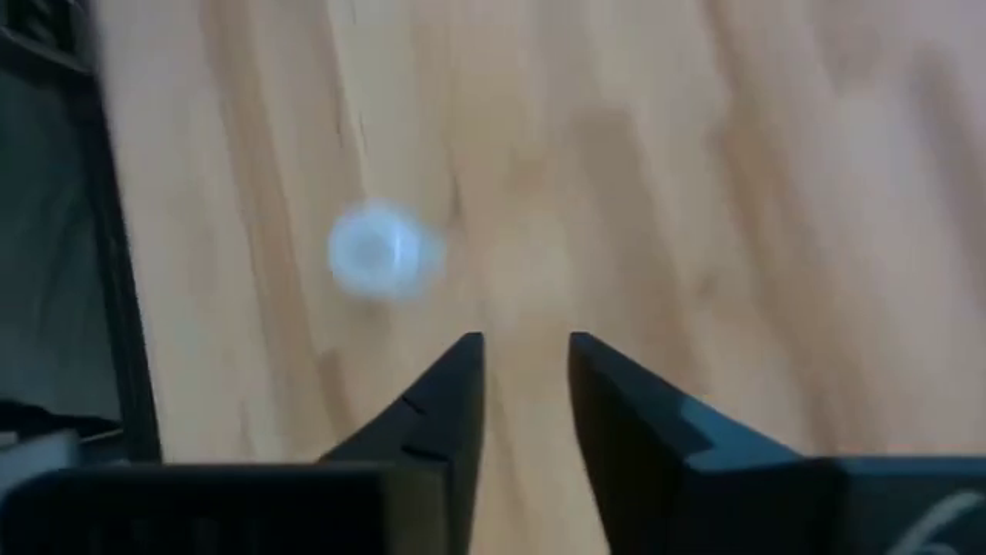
Q1. I want to know how far the white cap is from the camera. Answer in centimeters. Round it.
A1. It's about 18 cm away.

Q2. left or right for the white cap
A2. Confirmed: left.

